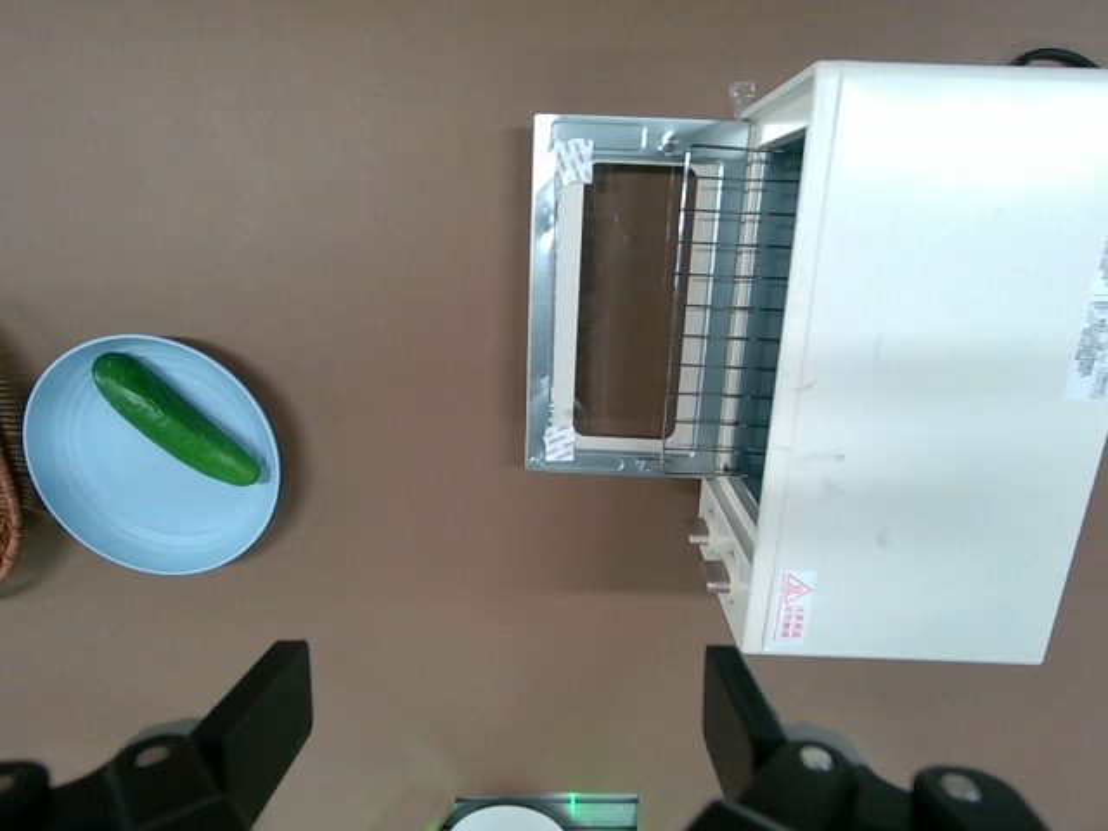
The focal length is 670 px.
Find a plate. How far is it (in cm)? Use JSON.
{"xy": [148, 511], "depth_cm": 62.2}
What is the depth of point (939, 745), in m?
0.710
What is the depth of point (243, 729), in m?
0.108
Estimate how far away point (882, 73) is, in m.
0.341
